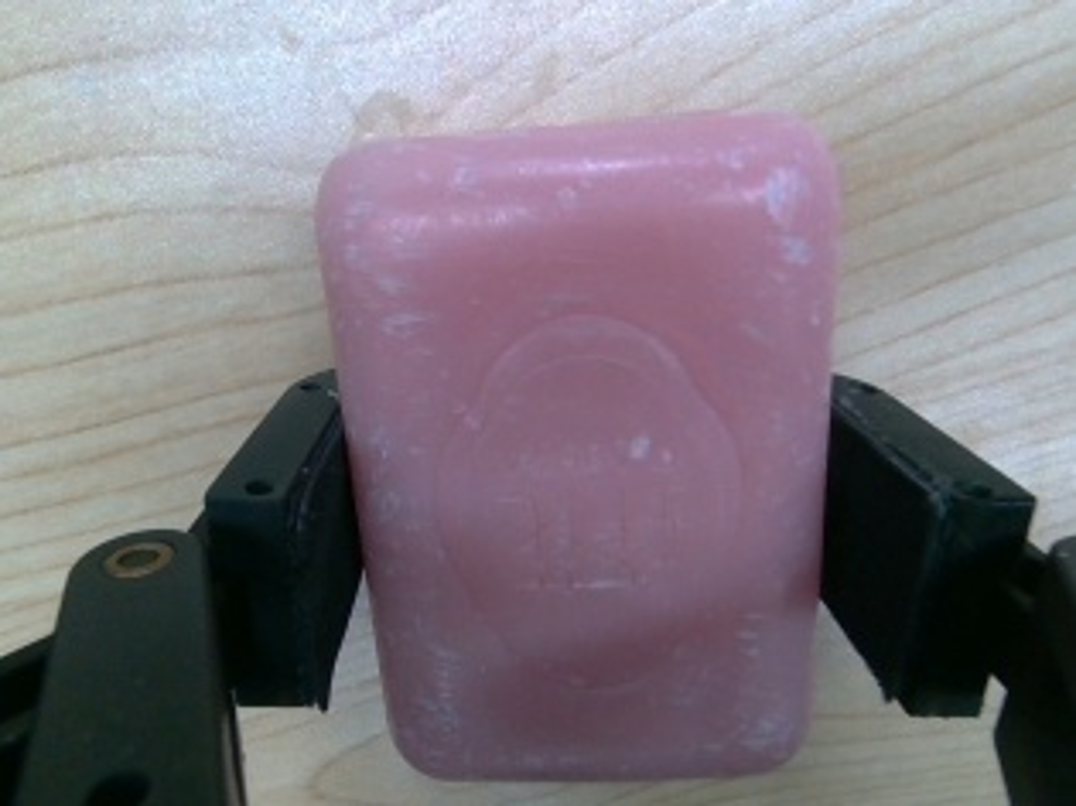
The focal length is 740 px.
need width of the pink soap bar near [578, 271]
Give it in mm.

48 millimeters

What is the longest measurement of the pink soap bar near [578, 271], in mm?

70 millimeters

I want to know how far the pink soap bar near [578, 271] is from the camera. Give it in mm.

68 millimeters

